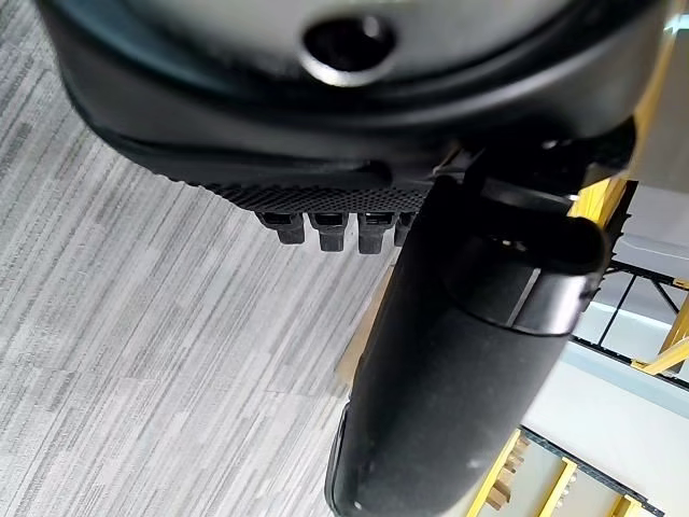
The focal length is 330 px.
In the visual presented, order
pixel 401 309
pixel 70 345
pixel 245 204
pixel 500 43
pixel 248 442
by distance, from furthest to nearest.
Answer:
pixel 248 442 → pixel 70 345 → pixel 245 204 → pixel 401 309 → pixel 500 43

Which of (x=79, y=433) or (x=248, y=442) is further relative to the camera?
(x=248, y=442)

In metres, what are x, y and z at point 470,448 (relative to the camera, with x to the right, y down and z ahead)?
(0.026, 0.042, 0.077)

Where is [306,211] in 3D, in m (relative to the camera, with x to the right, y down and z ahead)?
(-0.019, -0.021, 0.113)

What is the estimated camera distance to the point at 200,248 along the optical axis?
72.6 cm

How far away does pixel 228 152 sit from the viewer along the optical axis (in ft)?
0.20

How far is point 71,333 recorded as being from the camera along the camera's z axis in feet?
1.98

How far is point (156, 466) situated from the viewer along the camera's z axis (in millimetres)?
887

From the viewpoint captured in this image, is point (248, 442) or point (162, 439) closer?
point (162, 439)

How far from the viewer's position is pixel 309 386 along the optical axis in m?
1.34

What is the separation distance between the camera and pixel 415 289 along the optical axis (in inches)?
2.67

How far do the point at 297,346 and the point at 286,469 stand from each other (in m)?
0.72

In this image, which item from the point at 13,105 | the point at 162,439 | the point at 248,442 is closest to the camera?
the point at 13,105

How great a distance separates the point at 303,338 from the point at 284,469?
0.72 metres

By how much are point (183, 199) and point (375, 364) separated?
70.1 centimetres

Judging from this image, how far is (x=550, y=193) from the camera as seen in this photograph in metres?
0.06

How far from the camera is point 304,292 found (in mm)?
1064

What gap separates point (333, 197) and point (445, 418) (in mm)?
66

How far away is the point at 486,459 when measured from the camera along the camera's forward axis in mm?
80

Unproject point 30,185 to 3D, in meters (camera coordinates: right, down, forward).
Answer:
(-0.495, -0.130, 0.483)

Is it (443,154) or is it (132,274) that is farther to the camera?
(132,274)

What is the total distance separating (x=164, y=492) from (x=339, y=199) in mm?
1219

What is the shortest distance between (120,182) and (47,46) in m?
0.20
